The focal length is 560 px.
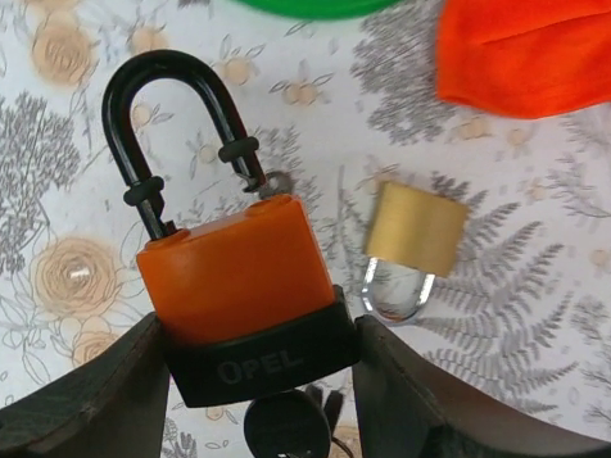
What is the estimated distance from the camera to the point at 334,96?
0.288 metres

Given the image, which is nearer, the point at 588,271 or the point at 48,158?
the point at 48,158

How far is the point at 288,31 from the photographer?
28.0 centimetres

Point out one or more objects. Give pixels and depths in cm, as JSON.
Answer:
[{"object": "orange padlock", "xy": [235, 270], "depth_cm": 12.4}, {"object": "brass padlock", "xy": [410, 232], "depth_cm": 28.3}, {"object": "black-headed key", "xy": [288, 427], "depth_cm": 13.8}]

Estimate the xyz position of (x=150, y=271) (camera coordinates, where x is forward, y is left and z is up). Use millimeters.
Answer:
(126, 36, -10)

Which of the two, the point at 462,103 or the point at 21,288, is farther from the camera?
the point at 462,103

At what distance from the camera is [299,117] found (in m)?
0.284

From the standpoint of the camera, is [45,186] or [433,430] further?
[45,186]

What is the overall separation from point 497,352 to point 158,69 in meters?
0.260

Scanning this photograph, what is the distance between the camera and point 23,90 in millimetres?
251

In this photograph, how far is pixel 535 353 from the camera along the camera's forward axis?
32.6 cm

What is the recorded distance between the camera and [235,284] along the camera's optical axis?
12.4cm

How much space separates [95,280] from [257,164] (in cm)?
15.9

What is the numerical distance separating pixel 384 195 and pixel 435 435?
0.702 ft

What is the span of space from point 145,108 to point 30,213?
7.4cm

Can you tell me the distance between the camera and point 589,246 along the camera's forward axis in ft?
1.083

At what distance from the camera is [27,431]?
6.8cm

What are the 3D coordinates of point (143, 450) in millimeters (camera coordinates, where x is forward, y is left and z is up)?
(108, 33, -45)
